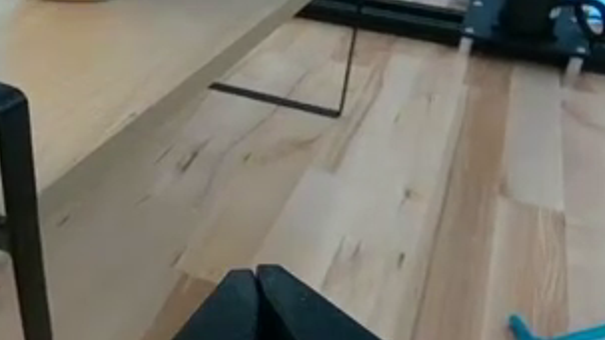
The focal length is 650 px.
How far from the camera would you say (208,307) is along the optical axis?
87 millimetres

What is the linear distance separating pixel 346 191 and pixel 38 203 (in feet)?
1.056

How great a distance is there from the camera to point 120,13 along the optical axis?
29.1 cm

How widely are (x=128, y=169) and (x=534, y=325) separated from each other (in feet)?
0.908

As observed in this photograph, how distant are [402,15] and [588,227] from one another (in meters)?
0.391

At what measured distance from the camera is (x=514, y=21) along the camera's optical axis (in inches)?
29.24

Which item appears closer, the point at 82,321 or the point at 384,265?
the point at 82,321

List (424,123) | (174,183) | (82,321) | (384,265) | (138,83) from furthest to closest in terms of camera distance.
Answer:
(424,123)
(174,183)
(384,265)
(82,321)
(138,83)

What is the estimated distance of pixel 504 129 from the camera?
1.945ft

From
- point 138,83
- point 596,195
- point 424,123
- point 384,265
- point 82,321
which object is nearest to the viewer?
point 138,83

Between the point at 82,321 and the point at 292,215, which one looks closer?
the point at 82,321

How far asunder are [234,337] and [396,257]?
34.3cm

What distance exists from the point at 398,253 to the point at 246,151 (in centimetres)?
14.9

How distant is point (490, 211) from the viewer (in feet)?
1.551

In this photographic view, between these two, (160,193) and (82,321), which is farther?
(160,193)

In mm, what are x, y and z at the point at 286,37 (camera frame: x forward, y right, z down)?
(730, -21, -147)

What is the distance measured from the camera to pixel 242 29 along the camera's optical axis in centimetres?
29.5

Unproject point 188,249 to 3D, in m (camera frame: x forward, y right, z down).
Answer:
(0.391, -0.070, 0.048)

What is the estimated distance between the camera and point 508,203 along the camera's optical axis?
487 mm

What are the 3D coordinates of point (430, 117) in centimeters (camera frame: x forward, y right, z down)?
(59.5, 10.8, -4.6)

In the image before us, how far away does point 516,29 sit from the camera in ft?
2.442

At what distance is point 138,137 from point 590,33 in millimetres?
658

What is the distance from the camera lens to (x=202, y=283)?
36.6cm
